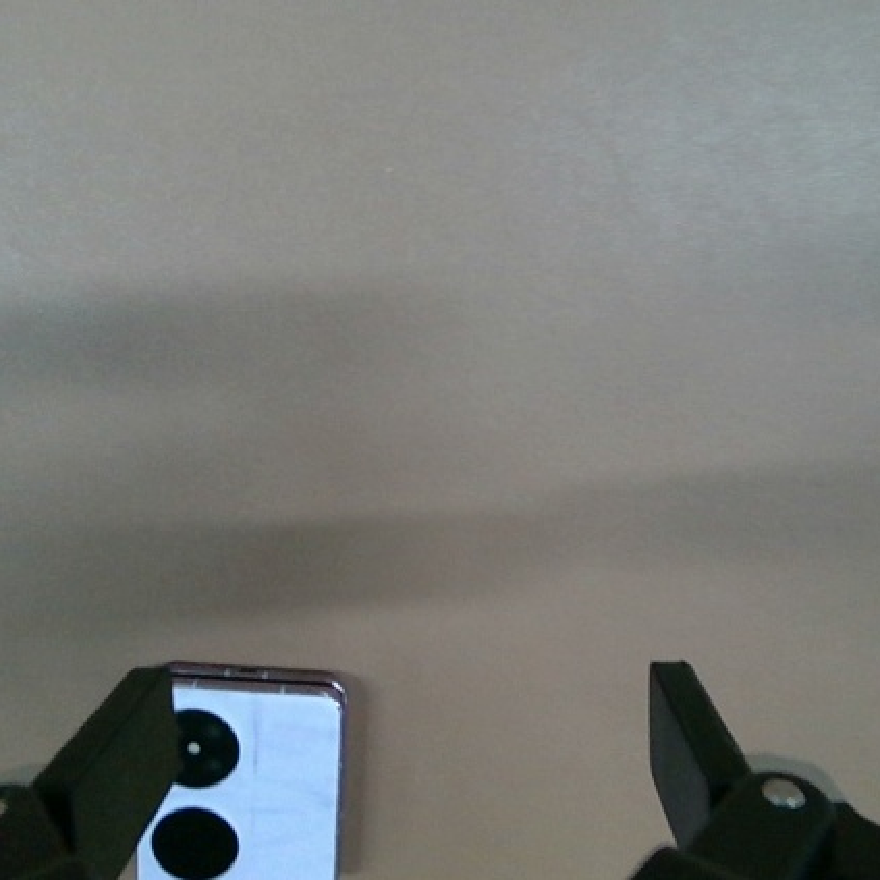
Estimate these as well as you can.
end effector tip to the phone at 258,775 distance:
0.155 m
